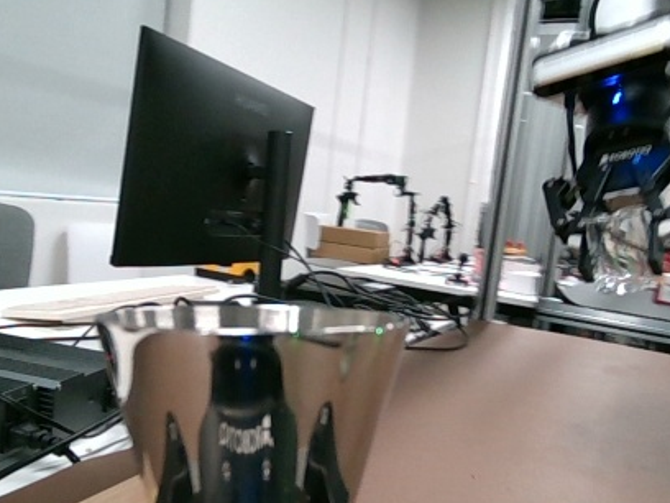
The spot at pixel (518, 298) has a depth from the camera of 201.0 centimeters.
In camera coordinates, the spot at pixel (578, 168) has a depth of 56.5 centimeters.
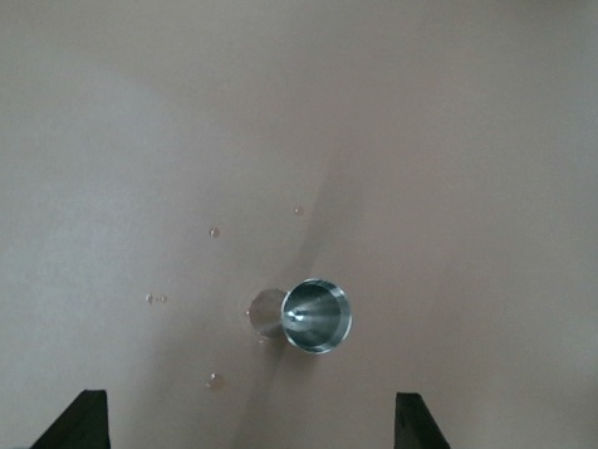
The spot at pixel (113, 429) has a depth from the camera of 37.0 centimeters.
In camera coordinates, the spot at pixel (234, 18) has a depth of 45.5 centimeters.
